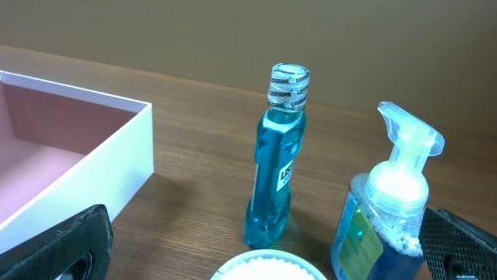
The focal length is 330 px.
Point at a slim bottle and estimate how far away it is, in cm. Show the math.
Location: (282, 122)
Endpoints: (255, 152), (293, 159)
Span in pixels = sqrt((293 - 255)^2 + (159 - 152)^2) = 39 px
True span ≈ 3.3 cm
Depth = focal length * true span / span in pixels = 330 * 3.3 / 39 = 27.9 cm
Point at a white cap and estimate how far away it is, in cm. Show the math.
Location: (395, 184)
Endpoints: (397, 215), (413, 116)
Span in pixels = sqrt((413 - 397)^2 + (215 - 116)^2) = 100 px
True span ≈ 6.9 cm
Depth = focal length * true span / span in pixels = 330 * 6.9 / 100 = 22.8 cm
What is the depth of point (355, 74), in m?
0.603
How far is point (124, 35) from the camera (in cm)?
62.9
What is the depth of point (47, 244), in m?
0.067
